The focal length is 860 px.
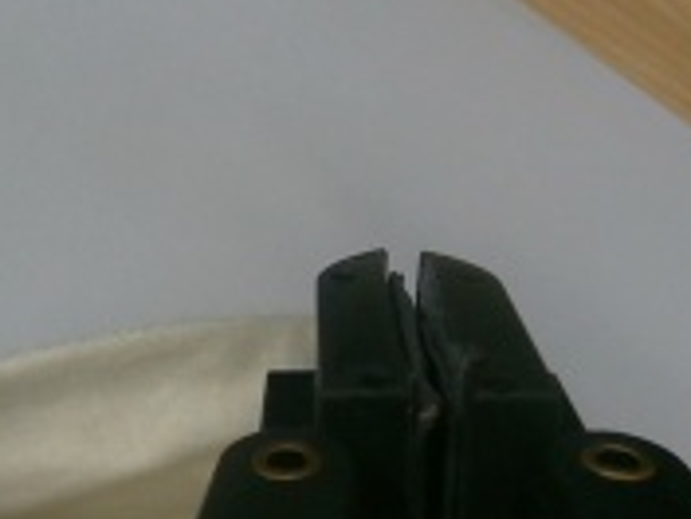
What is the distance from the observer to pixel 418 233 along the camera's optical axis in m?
0.26

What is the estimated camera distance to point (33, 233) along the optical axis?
0.26 meters

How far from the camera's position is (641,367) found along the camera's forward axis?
0.23 meters

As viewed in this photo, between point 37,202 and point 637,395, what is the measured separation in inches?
7.32

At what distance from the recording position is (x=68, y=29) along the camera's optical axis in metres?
0.31

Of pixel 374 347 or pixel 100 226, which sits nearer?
pixel 374 347

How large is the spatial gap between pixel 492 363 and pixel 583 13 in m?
0.30

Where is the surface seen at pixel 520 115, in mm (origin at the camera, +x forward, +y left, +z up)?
(289, -58, 48)

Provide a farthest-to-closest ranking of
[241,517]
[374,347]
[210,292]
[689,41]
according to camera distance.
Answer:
[689,41], [210,292], [374,347], [241,517]

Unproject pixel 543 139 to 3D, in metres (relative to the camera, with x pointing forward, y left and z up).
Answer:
(0.282, -0.064, 0.039)

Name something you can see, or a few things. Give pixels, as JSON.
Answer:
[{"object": "cream cloth", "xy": [76, 442]}]

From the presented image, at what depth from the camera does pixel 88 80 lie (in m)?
0.30

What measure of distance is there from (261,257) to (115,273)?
4.3 cm

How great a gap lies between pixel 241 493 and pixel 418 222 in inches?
7.75

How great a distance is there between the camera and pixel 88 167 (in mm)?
274

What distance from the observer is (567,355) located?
23.4cm

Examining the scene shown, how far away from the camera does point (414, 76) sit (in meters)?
0.30

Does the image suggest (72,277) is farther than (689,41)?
No
